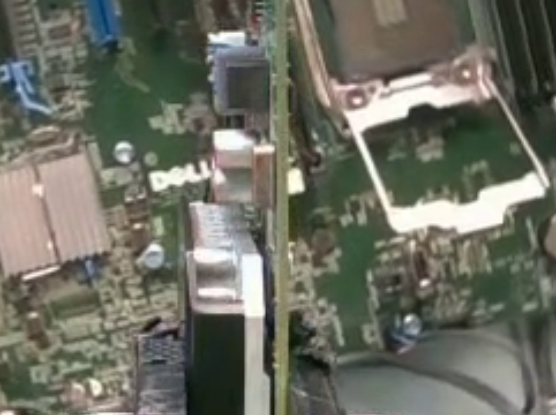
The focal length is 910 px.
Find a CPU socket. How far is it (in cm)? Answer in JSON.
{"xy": [397, 35], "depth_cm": 37.7}
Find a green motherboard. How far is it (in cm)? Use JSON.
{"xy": [63, 17], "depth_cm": 37.5}
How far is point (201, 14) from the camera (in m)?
0.374
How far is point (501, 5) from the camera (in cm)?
37.9
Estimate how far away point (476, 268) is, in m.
0.382
